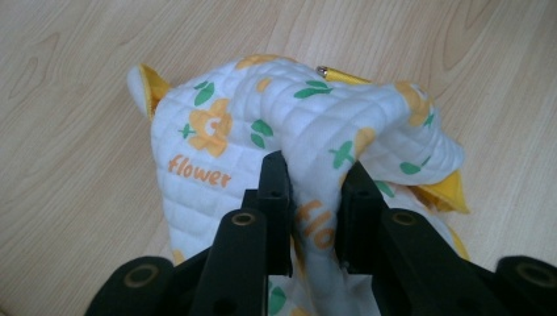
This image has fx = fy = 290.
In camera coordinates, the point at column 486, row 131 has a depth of 7.9 inches.
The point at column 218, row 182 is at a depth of 4.8 inches.
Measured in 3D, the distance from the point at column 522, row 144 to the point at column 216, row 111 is 8.3 inches.
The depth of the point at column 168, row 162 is 5.4 inches.
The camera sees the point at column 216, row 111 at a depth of 5.4 inches.
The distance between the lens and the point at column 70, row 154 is 8.0 inches.
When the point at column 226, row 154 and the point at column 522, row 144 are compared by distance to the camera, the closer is the point at column 226, row 154.
